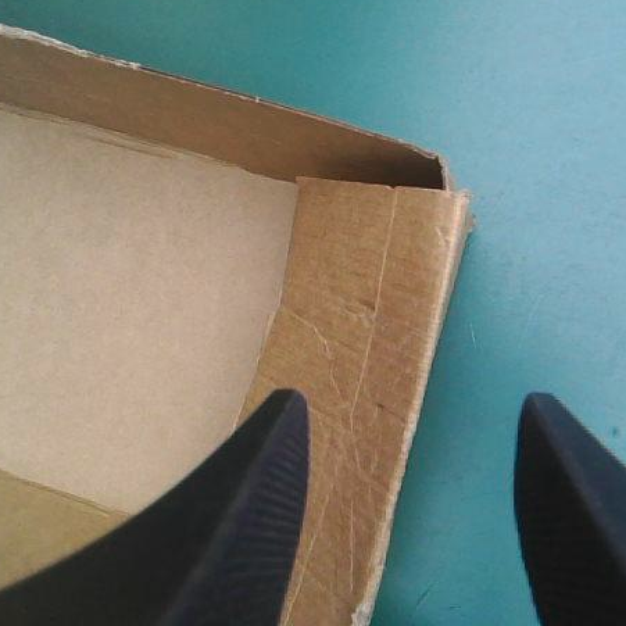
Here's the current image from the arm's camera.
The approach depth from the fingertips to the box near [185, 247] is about 204 mm.
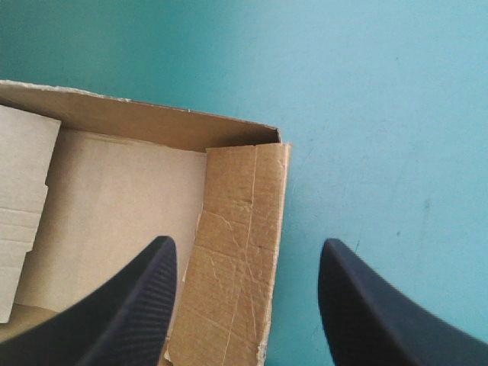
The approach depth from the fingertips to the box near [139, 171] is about 225 mm.
